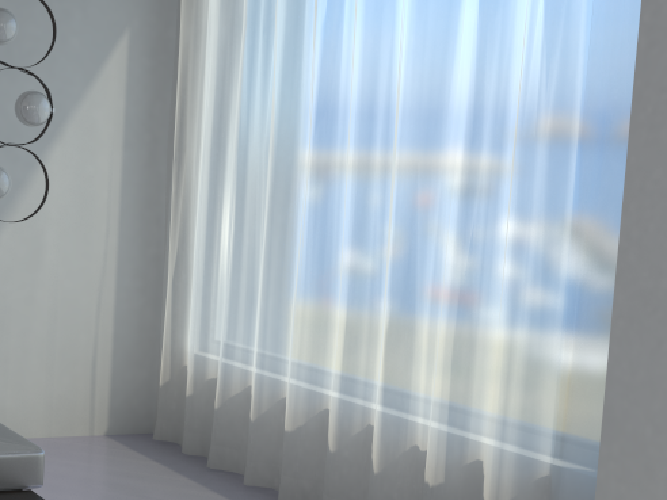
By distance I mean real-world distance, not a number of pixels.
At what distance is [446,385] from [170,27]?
2.97 metres

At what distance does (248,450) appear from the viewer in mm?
5360

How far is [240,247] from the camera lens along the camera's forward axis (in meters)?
5.56

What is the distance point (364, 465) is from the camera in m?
4.75

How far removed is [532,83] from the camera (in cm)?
396

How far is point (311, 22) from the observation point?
204 inches

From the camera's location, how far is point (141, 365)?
640 cm

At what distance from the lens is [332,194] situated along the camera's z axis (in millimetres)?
4995

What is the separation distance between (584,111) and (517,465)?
115cm

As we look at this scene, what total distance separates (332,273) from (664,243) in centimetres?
183

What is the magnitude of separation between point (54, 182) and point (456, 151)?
255 cm

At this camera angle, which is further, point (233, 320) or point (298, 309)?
point (233, 320)

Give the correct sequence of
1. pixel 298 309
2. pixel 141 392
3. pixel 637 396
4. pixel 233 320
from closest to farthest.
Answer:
1. pixel 637 396
2. pixel 298 309
3. pixel 233 320
4. pixel 141 392

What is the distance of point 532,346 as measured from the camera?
3944mm

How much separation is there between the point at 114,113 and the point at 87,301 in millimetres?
991

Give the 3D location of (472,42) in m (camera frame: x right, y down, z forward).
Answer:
(0.47, -0.70, 4.20)

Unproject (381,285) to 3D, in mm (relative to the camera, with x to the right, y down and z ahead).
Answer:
(185, 138, 4705)

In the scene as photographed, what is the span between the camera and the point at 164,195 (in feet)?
21.1

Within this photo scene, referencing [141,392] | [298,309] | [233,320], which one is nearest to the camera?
[298,309]

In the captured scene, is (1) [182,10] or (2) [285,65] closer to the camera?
(2) [285,65]

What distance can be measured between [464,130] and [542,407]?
990 millimetres

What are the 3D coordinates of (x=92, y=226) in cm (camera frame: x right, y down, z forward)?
(-125, -12, 620)
